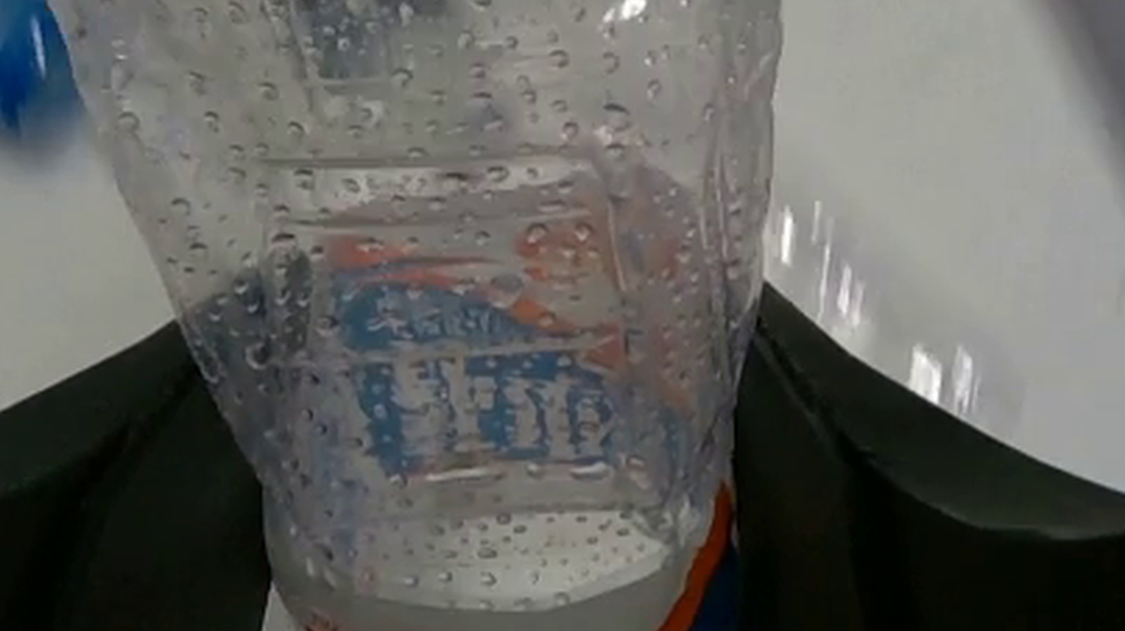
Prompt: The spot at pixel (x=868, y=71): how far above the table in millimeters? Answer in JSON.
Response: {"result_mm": 0}

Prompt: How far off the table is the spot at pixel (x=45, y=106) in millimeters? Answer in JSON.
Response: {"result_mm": 53}

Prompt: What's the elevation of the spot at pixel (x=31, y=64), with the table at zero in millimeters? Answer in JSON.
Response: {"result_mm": 60}

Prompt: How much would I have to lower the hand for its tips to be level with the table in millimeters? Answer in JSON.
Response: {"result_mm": 307}

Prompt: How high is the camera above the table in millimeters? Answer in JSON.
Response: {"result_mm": 456}

